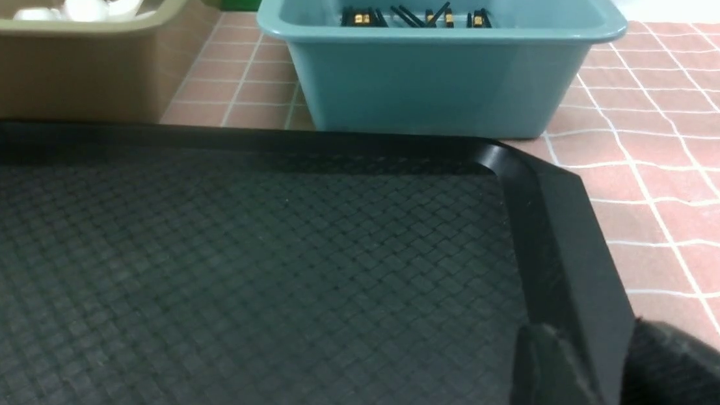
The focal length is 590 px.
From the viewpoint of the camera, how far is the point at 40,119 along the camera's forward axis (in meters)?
0.427

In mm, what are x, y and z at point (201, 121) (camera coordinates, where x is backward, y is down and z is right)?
(-458, -62, -121)

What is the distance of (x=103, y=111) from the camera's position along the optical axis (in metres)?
0.424

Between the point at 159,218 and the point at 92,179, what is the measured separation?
0.218 feet

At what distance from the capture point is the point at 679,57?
542 millimetres

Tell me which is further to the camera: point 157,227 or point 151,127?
point 151,127

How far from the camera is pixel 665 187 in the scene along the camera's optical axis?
387 millimetres

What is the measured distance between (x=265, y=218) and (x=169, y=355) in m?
0.104

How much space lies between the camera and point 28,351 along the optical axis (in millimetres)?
281

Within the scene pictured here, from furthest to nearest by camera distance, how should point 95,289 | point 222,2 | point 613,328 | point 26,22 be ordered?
point 222,2
point 26,22
point 95,289
point 613,328

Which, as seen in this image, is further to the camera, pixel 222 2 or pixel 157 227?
pixel 222 2

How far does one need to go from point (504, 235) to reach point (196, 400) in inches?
7.45

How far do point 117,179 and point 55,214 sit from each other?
43 millimetres

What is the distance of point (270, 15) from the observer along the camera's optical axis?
1.258 ft

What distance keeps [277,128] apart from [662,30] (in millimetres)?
412

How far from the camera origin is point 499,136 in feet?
1.422

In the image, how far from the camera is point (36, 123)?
422mm

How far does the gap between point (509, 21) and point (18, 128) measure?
0.434 meters

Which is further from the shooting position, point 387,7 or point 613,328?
point 387,7

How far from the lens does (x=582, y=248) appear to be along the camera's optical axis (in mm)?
307

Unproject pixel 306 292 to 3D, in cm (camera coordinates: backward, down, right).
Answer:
(-31.0, 4.7, -2.8)

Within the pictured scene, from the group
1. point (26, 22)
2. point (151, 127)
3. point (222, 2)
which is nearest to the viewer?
point (26, 22)

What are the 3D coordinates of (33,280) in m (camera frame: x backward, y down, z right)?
(-0.318, 0.041, -0.172)
